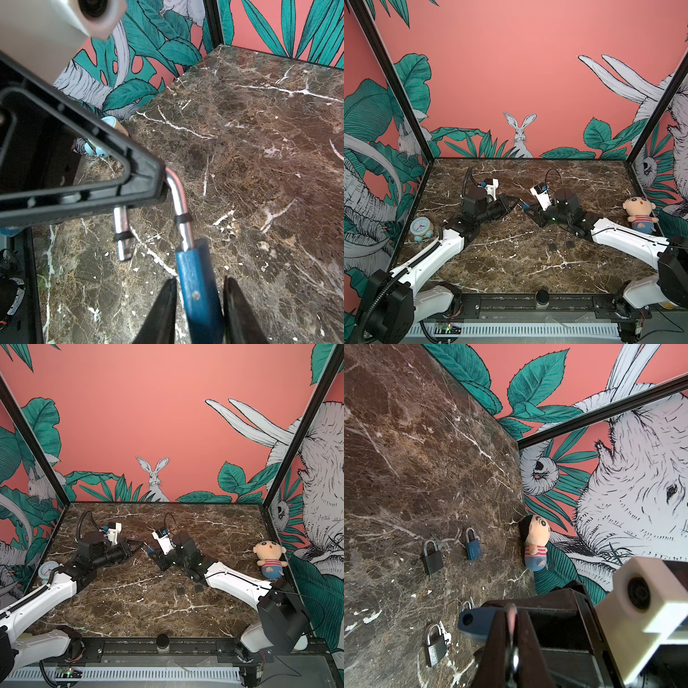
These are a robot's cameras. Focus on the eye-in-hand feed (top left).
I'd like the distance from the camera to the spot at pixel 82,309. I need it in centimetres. Roughly 31.5 centimeters
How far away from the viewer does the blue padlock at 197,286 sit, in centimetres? Roughly 7.1 centimeters
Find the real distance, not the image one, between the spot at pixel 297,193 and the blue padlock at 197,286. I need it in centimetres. Roughly 26.9 centimeters
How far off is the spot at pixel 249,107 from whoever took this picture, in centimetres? Roughly 41.4 centimeters
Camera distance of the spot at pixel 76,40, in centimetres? Roughly 12.7 centimeters
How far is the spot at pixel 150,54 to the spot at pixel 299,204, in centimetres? Roughly 56.0 centimeters
